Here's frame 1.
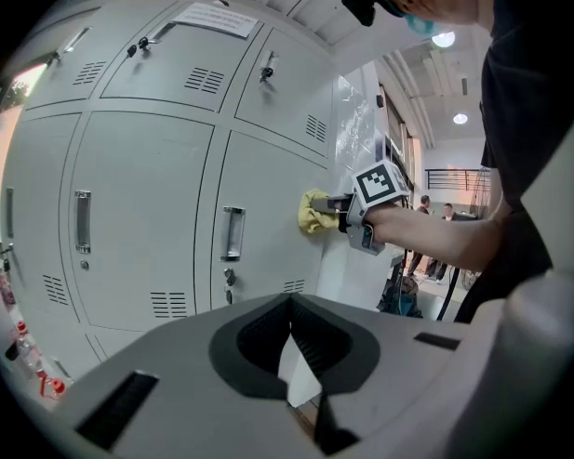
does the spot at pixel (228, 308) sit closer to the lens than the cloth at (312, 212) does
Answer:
yes
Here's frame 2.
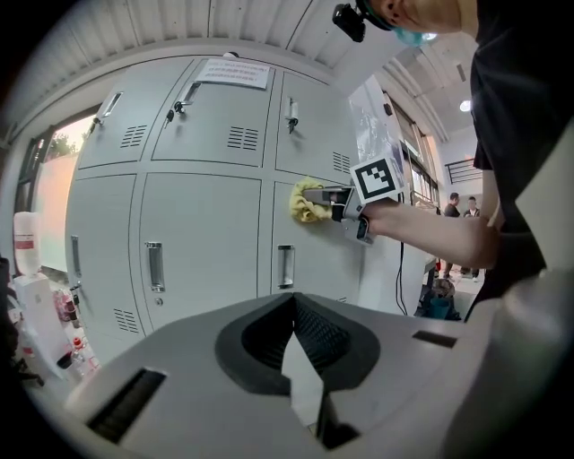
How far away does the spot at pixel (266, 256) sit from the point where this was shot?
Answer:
29.6 cm
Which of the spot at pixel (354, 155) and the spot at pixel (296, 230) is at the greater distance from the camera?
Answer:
the spot at pixel (354, 155)
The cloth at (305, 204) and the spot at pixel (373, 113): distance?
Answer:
87.1 cm
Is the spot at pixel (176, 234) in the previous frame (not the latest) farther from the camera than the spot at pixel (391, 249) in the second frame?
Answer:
no
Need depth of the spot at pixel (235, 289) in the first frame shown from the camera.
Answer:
27.7 cm
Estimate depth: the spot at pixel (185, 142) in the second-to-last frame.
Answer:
18.7 cm
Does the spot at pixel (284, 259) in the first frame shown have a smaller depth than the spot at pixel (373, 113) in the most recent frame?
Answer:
yes
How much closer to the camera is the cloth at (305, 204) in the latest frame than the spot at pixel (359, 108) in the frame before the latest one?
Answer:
24.3 cm
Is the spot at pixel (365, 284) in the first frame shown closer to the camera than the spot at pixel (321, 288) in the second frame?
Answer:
no
